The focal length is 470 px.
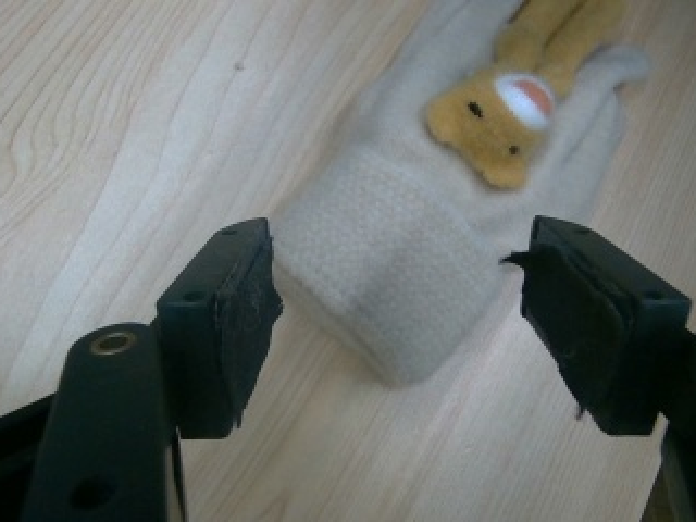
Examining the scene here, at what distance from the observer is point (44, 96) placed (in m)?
0.192

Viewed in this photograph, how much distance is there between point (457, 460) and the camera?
177 millimetres

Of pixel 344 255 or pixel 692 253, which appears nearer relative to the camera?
pixel 344 255

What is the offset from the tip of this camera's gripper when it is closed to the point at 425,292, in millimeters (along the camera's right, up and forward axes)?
(12, -9, 50)

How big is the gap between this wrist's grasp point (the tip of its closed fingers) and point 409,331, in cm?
5.9

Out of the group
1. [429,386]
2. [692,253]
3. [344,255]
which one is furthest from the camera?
[692,253]

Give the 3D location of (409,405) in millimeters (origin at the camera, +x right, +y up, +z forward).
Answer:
(24, -55, 179)

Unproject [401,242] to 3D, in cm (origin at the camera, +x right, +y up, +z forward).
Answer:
(1.8, 0.6, 15.9)

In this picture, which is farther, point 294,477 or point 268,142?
point 268,142

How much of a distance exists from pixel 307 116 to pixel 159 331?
5.78 inches

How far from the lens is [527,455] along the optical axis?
180 millimetres

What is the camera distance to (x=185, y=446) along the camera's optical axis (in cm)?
16.8

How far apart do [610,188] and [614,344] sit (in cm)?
16.6

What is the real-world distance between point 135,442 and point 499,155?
0.438 ft

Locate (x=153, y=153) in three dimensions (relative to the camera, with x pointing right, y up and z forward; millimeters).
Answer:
(-77, 43, 191)

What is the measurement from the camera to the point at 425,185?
15.7 centimetres

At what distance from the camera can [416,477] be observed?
0.174 m

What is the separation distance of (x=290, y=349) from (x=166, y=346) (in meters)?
0.107

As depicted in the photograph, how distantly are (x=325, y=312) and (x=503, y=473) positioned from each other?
93 millimetres

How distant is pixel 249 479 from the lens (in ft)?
0.551

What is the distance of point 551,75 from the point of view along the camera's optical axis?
0.588 ft

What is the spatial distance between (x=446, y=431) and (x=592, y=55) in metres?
0.180

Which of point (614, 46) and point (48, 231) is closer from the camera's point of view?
point (48, 231)

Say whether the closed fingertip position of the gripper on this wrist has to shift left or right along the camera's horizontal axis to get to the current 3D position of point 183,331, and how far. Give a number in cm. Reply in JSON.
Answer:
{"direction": "left", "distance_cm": 4.0}

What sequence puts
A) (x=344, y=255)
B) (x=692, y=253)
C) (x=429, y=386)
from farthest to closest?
(x=692, y=253) > (x=429, y=386) > (x=344, y=255)

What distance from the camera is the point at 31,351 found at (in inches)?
6.70

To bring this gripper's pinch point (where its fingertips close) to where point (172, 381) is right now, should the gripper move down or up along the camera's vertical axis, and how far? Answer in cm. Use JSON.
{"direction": "down", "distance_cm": 1.7}
